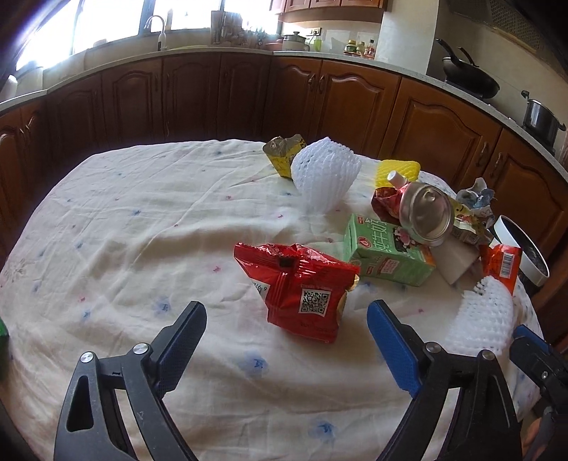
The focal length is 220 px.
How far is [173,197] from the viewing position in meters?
0.242

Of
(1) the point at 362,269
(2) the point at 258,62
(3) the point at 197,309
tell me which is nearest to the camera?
(3) the point at 197,309

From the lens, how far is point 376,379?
0.123 metres

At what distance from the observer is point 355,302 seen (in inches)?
6.80

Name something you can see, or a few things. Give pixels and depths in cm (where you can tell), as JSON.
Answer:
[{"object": "white dotted cloth", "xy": [142, 227], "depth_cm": 19.5}, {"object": "yellow-gold wrapper", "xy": [284, 155], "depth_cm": 28.8}, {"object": "white foam net", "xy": [324, 174]}, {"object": "green carton", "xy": [385, 255], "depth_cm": 17.6}, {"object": "yellow foam net", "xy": [400, 168]}, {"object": "metal can", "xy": [426, 212], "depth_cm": 16.7}]

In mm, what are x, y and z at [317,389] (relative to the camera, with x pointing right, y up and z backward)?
(20, -93, -116)

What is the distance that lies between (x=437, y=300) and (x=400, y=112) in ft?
2.861

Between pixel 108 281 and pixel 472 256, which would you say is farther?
pixel 472 256

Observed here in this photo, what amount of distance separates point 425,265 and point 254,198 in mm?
202

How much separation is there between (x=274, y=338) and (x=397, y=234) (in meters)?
0.148

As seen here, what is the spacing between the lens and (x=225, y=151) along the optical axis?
0.349m

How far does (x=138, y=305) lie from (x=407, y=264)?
0.228 meters

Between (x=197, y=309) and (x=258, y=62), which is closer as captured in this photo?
(x=197, y=309)

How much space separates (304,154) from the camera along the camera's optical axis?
23.4cm

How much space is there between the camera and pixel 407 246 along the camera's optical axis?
0.618 ft

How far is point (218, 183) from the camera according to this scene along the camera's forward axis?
277mm

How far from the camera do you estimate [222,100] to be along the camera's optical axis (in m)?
1.108

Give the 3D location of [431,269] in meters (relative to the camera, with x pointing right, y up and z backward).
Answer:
(0.137, -0.026, -0.176)
